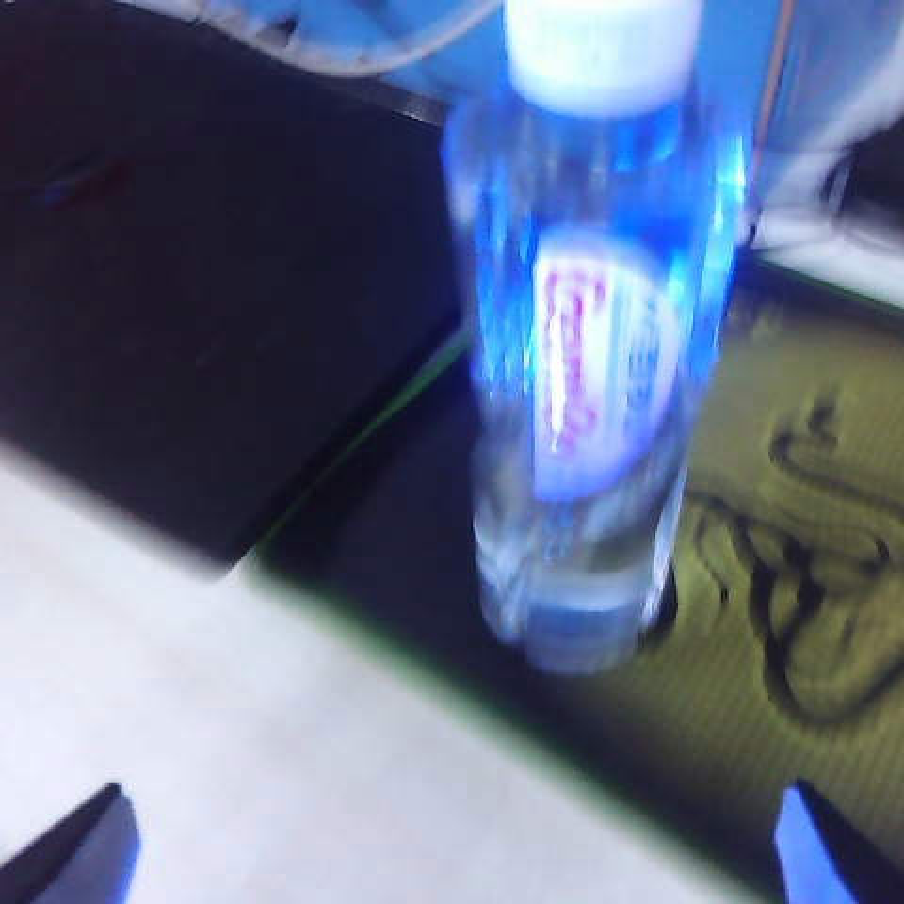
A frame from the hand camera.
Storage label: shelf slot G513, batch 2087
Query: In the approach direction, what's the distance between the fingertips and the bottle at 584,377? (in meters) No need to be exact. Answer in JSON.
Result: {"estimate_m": 0.09}
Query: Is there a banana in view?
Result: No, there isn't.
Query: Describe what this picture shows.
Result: A clear bottle with a white cap and a rounded label stands on a dark and olive patterned mat with green edging, next to a flat black object on a white surface, with the gripper's tips at the bottom corners.
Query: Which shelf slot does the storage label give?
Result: The storage label gives shelf slot G513.
